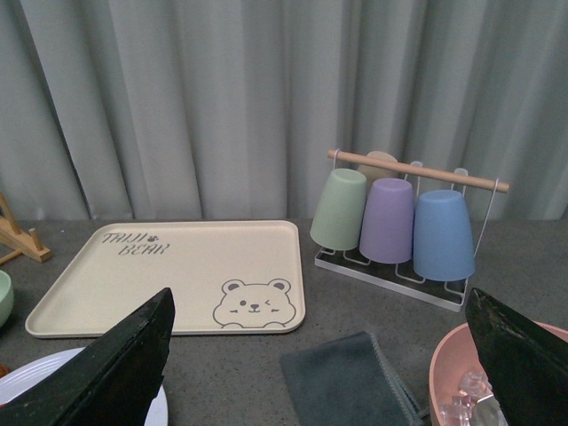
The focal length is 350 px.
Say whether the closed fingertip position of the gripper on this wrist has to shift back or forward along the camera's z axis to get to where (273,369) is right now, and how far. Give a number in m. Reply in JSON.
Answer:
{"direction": "forward", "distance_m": 0.315}

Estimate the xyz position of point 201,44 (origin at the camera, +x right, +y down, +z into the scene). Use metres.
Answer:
(-0.132, -0.275, 0.560)

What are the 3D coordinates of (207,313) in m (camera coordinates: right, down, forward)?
(-0.108, 0.135, 0.494)

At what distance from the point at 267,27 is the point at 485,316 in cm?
56.8

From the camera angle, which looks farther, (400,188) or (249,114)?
(249,114)

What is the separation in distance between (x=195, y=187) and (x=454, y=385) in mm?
537

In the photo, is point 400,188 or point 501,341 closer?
point 501,341

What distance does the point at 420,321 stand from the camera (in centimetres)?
48.1

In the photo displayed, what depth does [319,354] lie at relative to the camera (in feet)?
1.39

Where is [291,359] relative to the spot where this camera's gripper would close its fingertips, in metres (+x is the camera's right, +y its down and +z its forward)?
(0.001, 0.148, 0.322)

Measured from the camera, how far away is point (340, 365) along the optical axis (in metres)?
0.41

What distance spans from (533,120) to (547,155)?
9.5 centimetres

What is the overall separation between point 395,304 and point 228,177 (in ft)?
1.24

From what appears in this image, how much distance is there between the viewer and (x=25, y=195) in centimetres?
69.5

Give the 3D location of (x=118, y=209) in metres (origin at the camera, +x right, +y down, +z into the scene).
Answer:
(-0.336, -0.017, 0.712)

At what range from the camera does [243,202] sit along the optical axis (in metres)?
0.71

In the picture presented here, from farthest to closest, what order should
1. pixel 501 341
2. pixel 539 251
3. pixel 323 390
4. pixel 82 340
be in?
pixel 539 251 → pixel 82 340 → pixel 323 390 → pixel 501 341

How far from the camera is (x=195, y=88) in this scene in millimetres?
600

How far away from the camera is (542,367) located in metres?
0.07

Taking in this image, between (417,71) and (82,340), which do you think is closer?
(82,340)

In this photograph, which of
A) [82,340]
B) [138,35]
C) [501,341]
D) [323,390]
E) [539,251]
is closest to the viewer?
[501,341]

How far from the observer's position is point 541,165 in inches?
26.97

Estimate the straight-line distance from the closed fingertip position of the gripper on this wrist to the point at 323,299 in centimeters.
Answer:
43.3

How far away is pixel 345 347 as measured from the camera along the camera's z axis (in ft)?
1.41

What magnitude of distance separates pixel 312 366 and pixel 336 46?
0.48 metres

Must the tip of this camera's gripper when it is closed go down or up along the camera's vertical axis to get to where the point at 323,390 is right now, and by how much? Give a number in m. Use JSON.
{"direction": "down", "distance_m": 0.167}

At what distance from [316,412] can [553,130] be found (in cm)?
65.5
